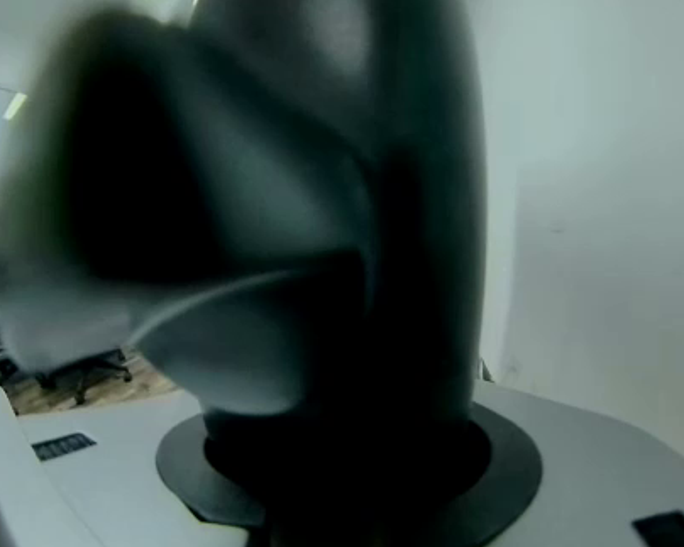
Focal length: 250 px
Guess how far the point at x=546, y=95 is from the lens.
Approximately 0.691 m
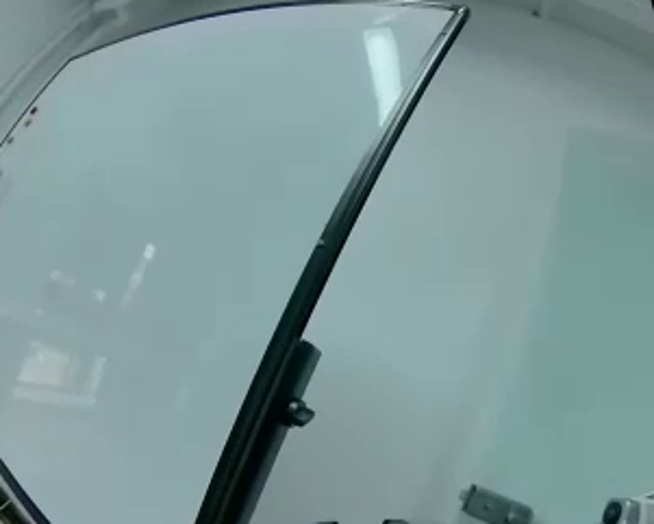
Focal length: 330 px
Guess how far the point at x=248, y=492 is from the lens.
Approximately 0.216 m
